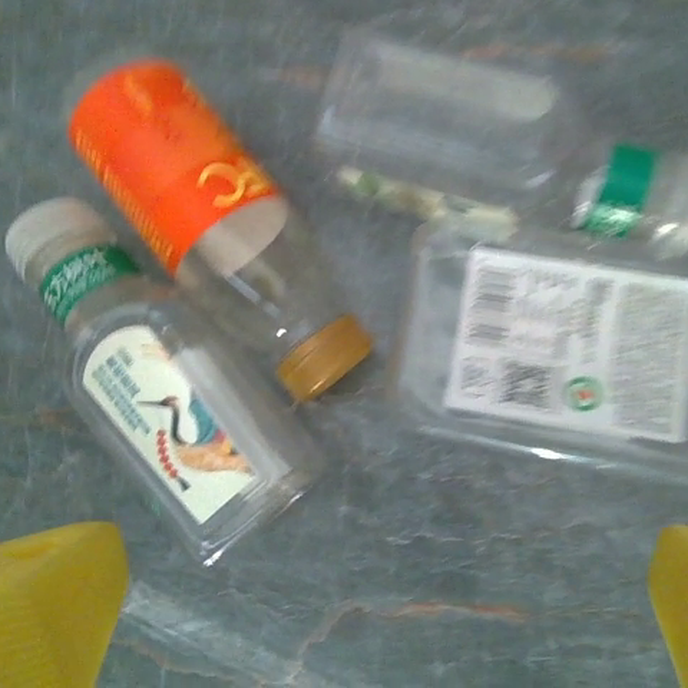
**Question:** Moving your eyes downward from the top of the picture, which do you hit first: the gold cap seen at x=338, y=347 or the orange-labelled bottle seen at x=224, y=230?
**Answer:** The orange-labelled bottle

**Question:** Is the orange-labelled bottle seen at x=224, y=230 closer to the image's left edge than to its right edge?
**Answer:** Yes

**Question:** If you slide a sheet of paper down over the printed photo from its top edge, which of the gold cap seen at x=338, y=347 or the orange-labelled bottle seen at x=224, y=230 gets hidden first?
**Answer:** The orange-labelled bottle

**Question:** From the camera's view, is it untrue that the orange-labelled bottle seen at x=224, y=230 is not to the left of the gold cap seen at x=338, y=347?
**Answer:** Yes

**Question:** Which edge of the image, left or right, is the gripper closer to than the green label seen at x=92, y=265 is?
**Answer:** Right

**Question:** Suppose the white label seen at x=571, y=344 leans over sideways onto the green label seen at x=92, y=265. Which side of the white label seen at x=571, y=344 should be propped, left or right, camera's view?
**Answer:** Left

